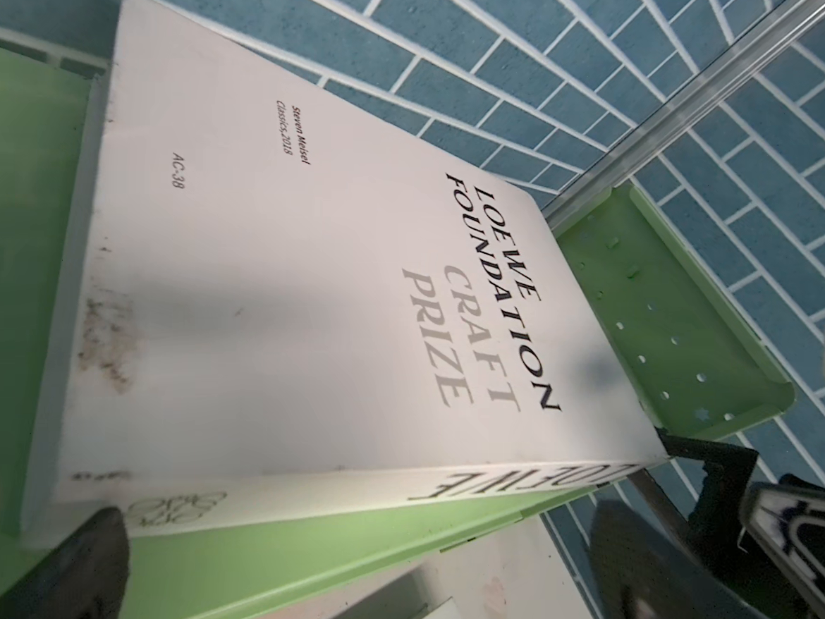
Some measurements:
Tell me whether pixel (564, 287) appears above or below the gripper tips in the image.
Above.
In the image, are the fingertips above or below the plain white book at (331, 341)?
Below.
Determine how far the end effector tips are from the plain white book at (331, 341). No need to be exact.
About 6 cm.
